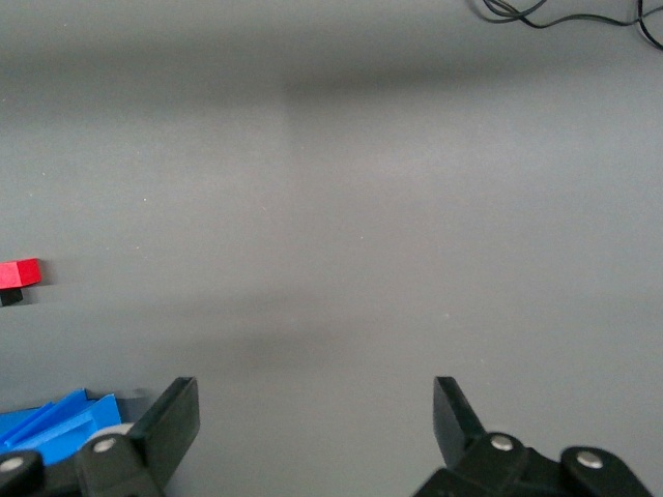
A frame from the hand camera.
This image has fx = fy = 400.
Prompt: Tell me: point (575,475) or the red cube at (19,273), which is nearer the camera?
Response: Point (575,475) is nearer.

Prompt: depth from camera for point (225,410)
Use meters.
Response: Estimated at 0.608 meters.

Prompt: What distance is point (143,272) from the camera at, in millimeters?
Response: 580 millimeters from the camera.

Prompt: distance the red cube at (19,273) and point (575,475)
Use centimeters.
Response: Approximately 68.2 centimeters.

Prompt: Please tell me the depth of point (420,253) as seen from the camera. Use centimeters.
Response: About 55.8 centimeters.

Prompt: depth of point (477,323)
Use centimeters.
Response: That's 57.1 centimeters.

